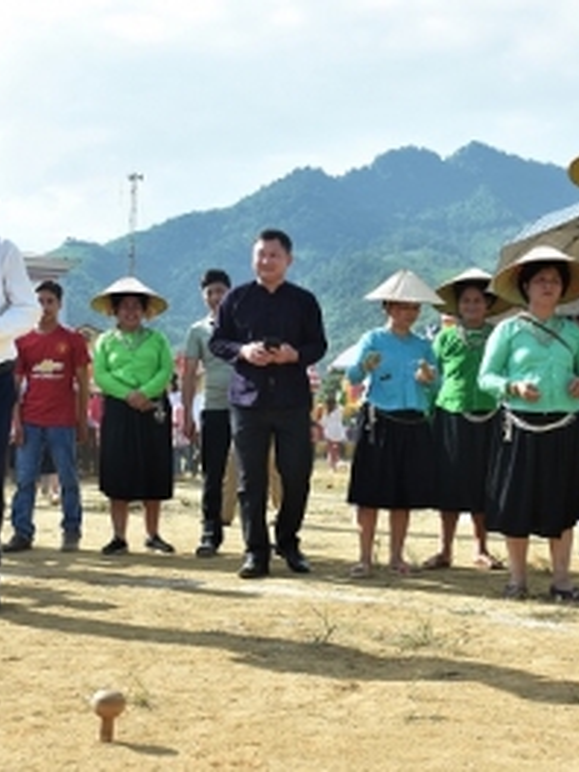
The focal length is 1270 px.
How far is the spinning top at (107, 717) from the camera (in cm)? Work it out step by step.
Endpoints: (100, 689), (113, 740)
Physical span ~ 16.1 cm
Span in pixels = sqrt((113 - 100)**2 + (740 - 689)**2) = 53 px
Depth = focal length * physical span / span in pixels = 1270 * 16.1 / 53 = 385.8 cm
